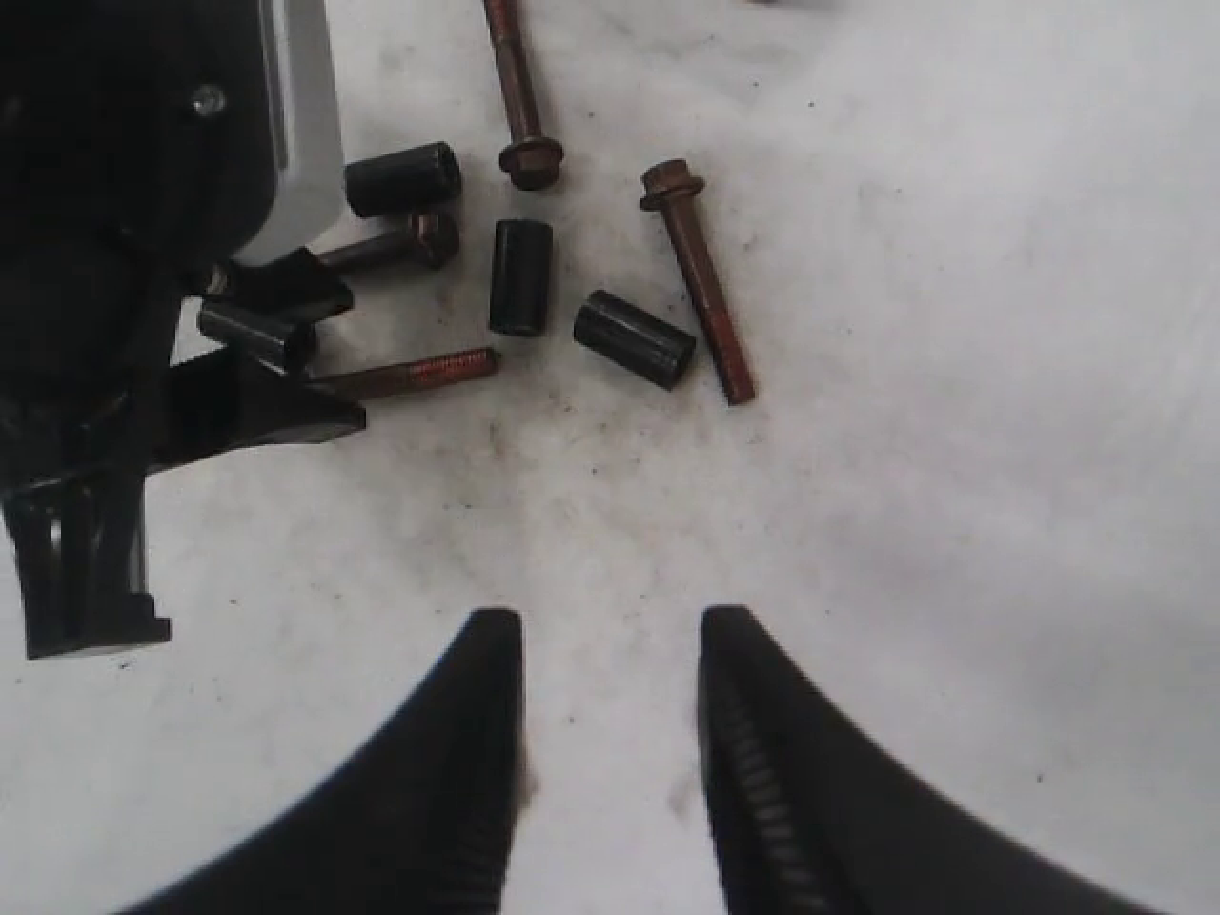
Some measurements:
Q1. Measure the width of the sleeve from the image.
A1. 17 mm

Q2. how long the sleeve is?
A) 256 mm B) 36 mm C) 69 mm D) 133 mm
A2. B)

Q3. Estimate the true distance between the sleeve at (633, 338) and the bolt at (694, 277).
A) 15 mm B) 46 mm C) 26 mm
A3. C)

